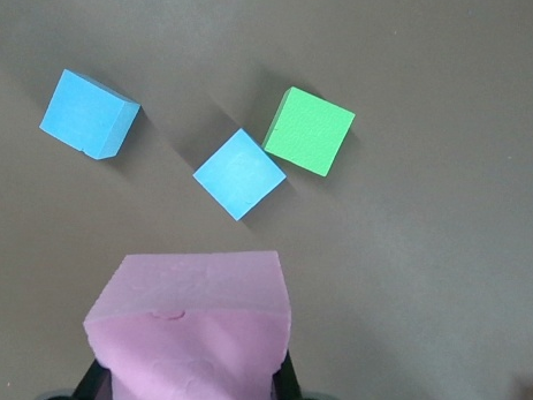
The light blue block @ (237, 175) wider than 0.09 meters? Nope.
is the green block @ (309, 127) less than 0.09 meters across Yep.
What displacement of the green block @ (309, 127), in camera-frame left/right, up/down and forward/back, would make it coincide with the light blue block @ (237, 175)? 0.062 meters to the left, 0.041 meters down and 0.015 meters forward.
